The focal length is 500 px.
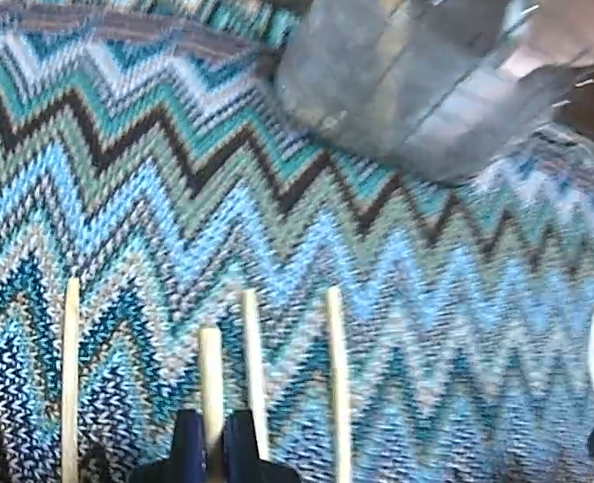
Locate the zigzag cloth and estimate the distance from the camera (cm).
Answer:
[94,201], 20.3 cm

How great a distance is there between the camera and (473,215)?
0.293 m

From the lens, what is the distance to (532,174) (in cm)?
34.2

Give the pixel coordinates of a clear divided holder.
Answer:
(417, 79)

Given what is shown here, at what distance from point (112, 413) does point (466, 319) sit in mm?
185

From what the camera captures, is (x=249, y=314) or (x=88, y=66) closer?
(x=249, y=314)

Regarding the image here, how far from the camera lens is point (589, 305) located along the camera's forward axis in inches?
12.16

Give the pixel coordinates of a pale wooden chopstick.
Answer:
(212, 370)

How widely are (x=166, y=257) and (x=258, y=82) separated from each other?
0.123 metres

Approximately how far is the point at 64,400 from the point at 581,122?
1.521 feet

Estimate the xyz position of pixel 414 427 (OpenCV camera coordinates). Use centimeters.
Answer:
(5.8, 8.5, 21.7)

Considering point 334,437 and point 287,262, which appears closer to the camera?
point 334,437

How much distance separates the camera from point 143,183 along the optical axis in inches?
8.51

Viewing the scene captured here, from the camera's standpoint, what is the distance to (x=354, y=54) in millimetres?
219

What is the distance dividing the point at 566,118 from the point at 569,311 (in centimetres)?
20.2

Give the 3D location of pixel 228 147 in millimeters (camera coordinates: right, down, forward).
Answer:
(-33, -47, 243)

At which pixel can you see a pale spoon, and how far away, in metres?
[575,19], 0.204 metres

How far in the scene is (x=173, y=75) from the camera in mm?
251

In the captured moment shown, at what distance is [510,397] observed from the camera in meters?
0.247

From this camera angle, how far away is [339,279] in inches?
9.23

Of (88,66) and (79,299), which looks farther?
(88,66)
